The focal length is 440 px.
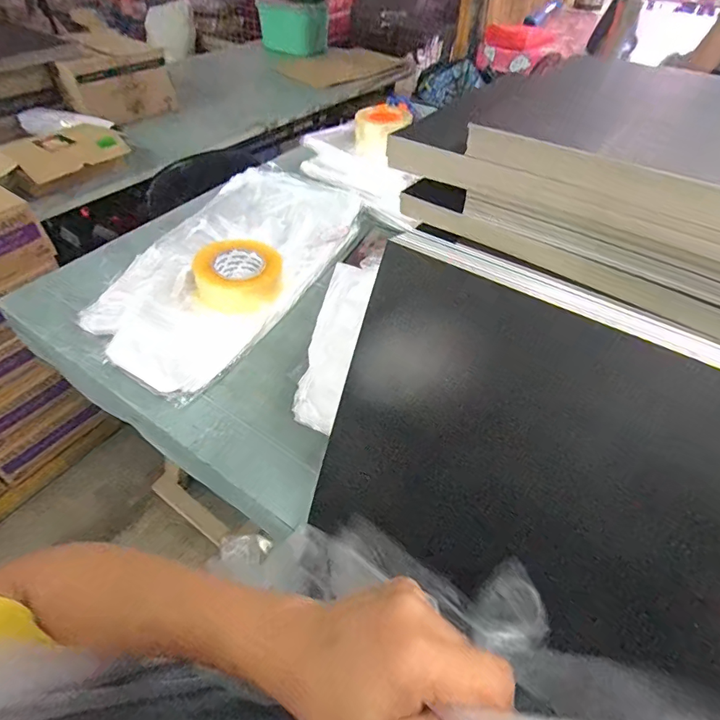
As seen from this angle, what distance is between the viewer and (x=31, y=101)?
64.15 inches

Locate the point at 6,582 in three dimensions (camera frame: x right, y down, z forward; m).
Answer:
(-0.240, 0.151, 0.301)

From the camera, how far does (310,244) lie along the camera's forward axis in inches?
31.07

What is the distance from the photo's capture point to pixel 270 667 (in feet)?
0.709

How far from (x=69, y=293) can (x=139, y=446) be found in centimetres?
91.4

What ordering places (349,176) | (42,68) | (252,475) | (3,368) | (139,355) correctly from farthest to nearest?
1. (42,68)
2. (3,368)
3. (349,176)
4. (139,355)
5. (252,475)

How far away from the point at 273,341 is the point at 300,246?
0.219 meters

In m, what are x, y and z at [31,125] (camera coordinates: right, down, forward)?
(-1.074, -0.766, 1.429)

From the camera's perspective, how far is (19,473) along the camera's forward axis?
137.2 centimetres

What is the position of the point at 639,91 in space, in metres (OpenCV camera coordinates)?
(0.840, -0.810, 1.318)

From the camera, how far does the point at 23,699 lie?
20.4 centimetres

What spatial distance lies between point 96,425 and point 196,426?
1.147 m

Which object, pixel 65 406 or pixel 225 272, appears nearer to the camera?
pixel 225 272

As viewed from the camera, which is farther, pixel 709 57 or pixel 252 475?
pixel 709 57

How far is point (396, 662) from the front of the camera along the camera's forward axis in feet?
0.604

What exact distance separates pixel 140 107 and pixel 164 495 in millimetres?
1446

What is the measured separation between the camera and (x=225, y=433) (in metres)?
0.561

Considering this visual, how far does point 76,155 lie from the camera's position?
4.358ft

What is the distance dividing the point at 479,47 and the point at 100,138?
5.731 feet

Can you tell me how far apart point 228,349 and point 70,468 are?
50.30 inches

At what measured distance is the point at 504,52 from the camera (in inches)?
77.41

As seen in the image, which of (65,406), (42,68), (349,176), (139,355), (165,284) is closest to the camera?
(139,355)

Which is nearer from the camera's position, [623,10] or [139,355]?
[139,355]
